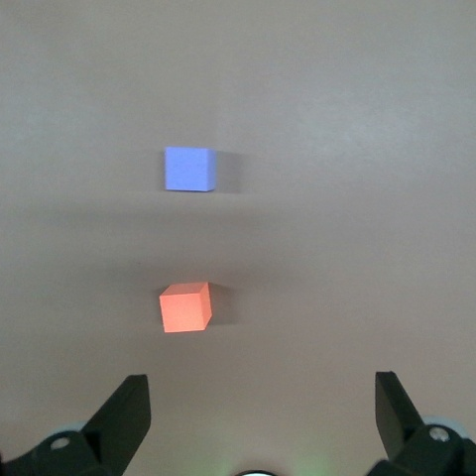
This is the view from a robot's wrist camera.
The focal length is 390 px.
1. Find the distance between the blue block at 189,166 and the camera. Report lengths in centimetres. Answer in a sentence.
Relative to the camera, the blue block at 189,166 sits at a depth of 54.3 cm.
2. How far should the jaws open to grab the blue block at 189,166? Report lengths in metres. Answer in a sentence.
The span of the blue block at 189,166 from edge to edge is 0.070 m.
